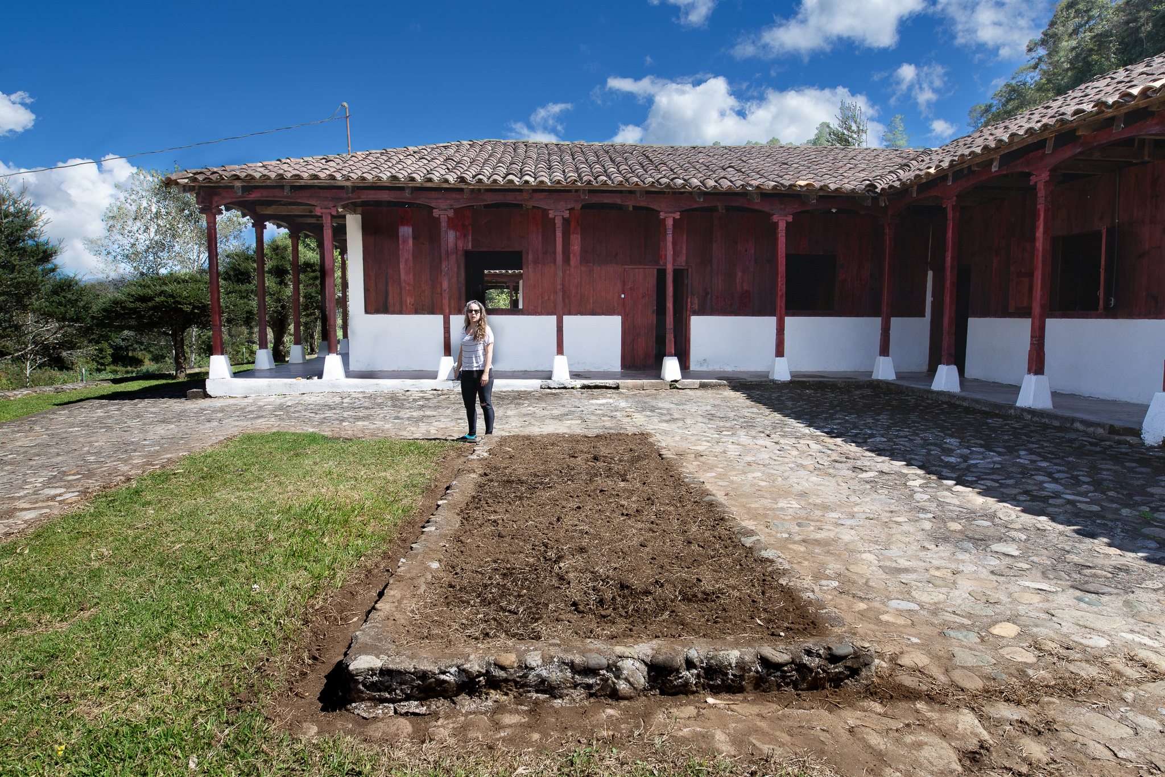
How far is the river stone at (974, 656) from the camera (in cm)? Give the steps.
Opposite edges: (950, 651), (994, 659)
True size ~ 18.4 cm
Size in the image = sqrt((994 - 950)**2 + (659 - 651)**2) = 45 px
Focal length ~ 660 px
Depth = focal length * true size / size in the image = 660 * 18.4 / 45 = 269.9 cm
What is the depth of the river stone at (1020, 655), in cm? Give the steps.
Opposite edges: (998, 650), (1037, 659)
True size ~ 16.5 cm
Size in the image = sqrt((1037 - 998)**2 + (659 - 650)**2) = 40 px
Depth = focal length * true size / size in the image = 660 * 16.5 / 40 = 272.2 cm
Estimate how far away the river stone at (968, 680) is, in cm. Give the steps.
Opposite edges: (949, 671), (982, 688)
True size ~ 14.5 cm
Size in the image = sqrt((982 - 949)**2 + (688 - 671)**2) = 37 px
Depth = focal length * true size / size in the image = 660 * 14.5 / 37 = 258.6 cm
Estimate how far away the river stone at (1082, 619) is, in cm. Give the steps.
Opposite edges: (1048, 611), (1124, 624)
True size ~ 35.3 cm
Size in the image = sqrt((1124 - 1048)**2 + (624 - 611)**2) = 77 px
Depth = focal length * true size / size in the image = 660 * 35.3 / 77 = 302.6 cm
